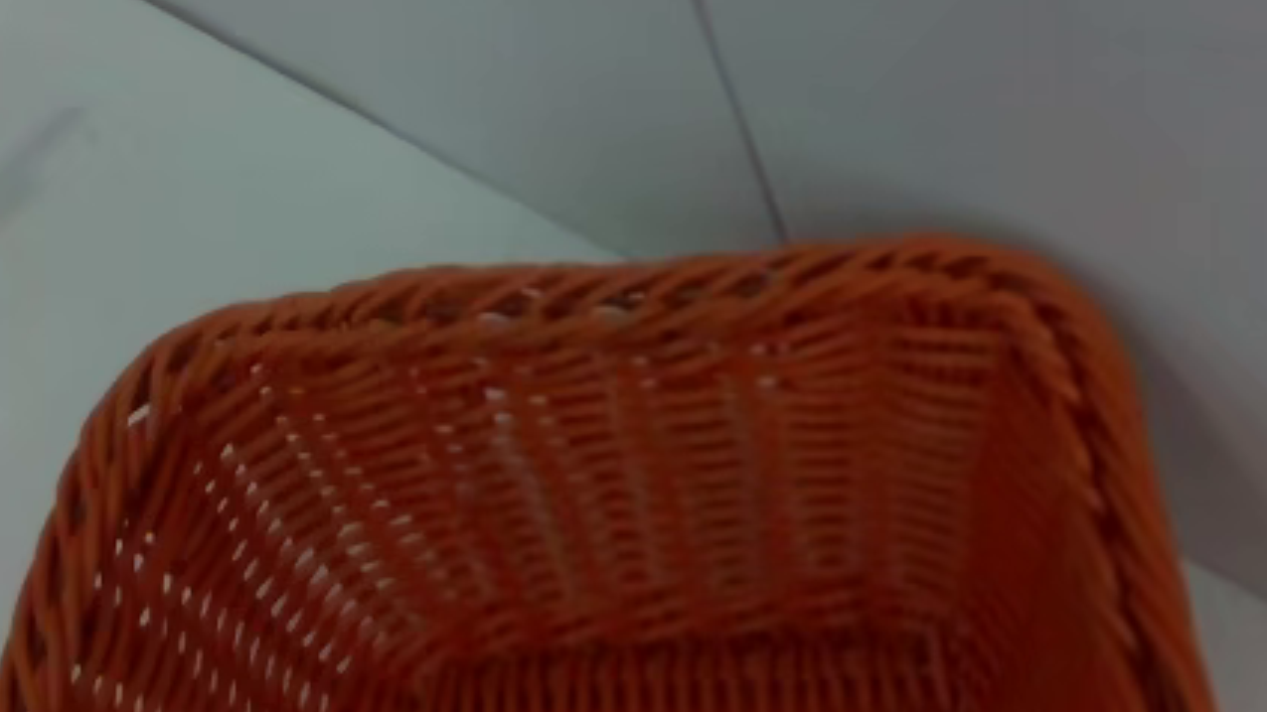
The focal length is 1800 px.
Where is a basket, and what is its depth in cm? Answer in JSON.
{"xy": [693, 609], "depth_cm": 42.7}
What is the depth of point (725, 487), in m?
0.40
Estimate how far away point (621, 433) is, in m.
0.39
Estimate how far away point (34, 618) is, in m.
0.35
